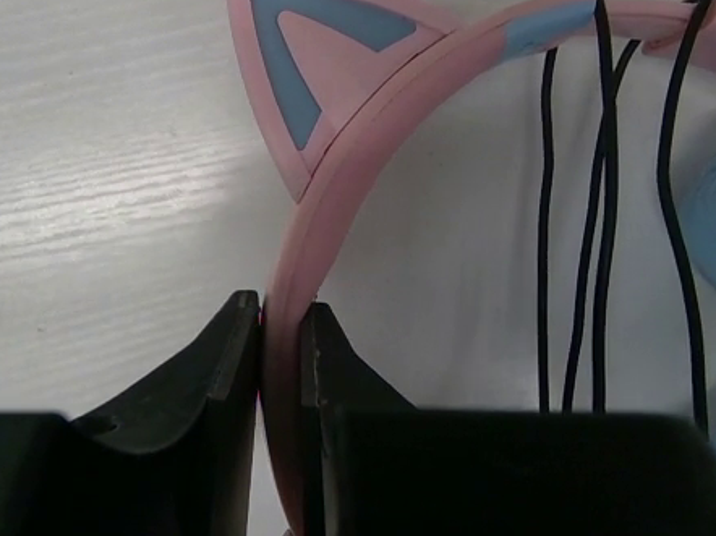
1. Quick one: depth of point 370,154?
Point 370,154 has a depth from the camera of 13.4 cm.
2. Which is farther out, point 634,323 or point 15,57?
Of point 634,323 and point 15,57, the one farther from the camera is point 634,323.
3. How far does the camera sit from point 52,201?
From the lens, point 52,201 is about 18.6 cm away.
4. Tell me how far into the scene point 616,332 sits, measured from the camera.
The z-distance from the camera to point 616,332 is 21.4 cm.
